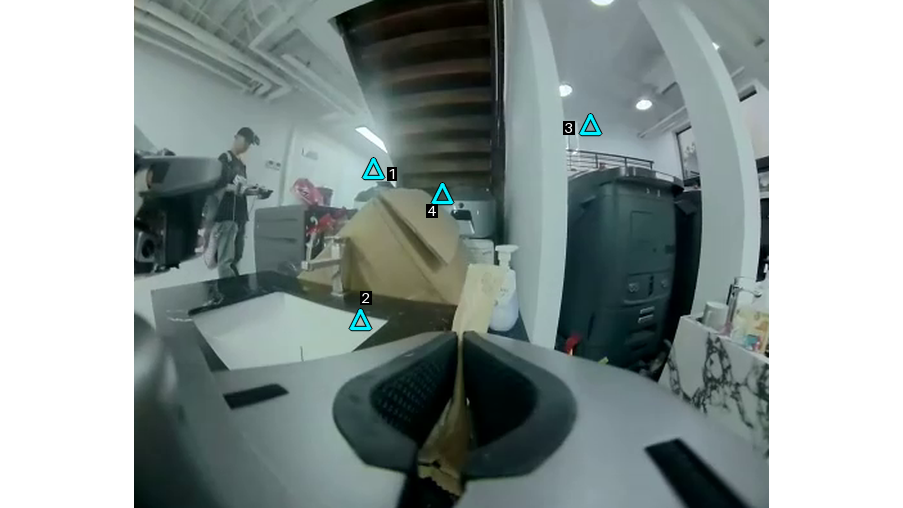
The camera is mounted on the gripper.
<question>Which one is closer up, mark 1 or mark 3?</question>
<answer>mark 1</answer>
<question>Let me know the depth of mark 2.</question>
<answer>43.0 centimetres</answer>
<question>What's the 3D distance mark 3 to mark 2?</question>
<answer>762.0 centimetres</answer>
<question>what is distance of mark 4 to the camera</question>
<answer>161.2 centimetres</answer>
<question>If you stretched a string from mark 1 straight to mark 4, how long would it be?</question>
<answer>324.0 centimetres</answer>
